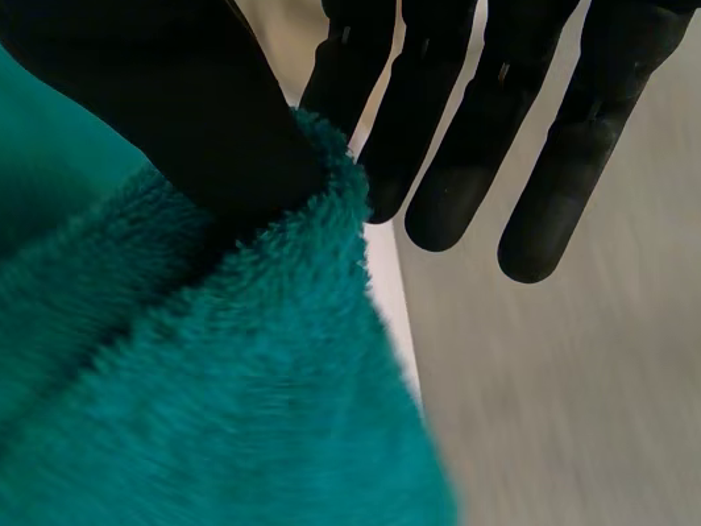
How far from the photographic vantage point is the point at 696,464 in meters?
0.538

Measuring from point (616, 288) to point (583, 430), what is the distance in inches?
7.05

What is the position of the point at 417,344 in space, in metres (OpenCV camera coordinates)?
(0.092, 0.113, 0.716)

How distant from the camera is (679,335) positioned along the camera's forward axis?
1.922 ft

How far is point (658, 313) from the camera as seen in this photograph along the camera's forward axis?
23.78 inches

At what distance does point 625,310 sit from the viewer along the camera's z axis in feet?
2.032

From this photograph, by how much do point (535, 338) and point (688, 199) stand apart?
257 mm

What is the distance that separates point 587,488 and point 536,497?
0.057 m

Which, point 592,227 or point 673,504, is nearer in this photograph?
point 673,504

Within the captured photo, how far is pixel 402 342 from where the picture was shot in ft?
2.224

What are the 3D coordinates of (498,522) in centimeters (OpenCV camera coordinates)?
(17.4, 30.5, 59.9)

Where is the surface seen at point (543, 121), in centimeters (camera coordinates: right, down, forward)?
(28.4, -20.7, 75.3)

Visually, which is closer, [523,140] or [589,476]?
[589,476]

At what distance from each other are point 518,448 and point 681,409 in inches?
7.33

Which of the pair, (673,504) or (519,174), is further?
(519,174)

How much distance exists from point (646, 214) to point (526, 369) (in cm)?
25.1

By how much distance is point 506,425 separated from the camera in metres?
0.633

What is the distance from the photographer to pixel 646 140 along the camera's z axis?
679 millimetres

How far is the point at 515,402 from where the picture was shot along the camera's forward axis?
63.7 centimetres

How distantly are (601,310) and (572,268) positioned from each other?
0.215ft

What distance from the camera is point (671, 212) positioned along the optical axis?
0.635 m
